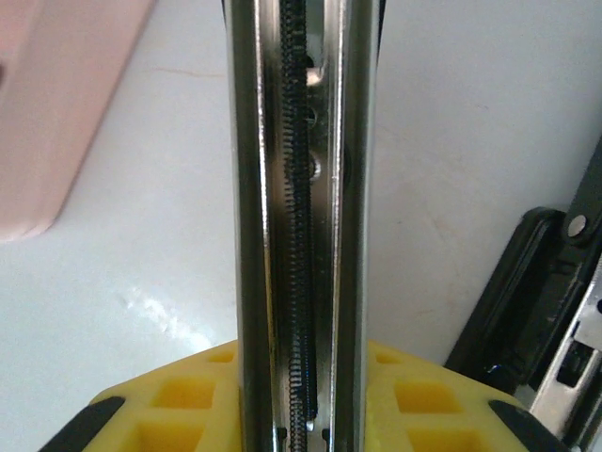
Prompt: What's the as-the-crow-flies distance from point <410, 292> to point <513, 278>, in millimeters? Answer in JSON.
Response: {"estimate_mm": 30}

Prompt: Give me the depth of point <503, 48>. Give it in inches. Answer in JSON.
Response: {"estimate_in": 4.5}

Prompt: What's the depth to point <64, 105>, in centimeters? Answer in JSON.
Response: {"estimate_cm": 11.4}

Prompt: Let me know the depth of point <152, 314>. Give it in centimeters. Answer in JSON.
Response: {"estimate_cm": 13.6}

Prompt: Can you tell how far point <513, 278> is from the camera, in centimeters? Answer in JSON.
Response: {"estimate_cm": 10.8}

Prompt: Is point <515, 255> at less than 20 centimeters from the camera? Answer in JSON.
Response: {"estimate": true}

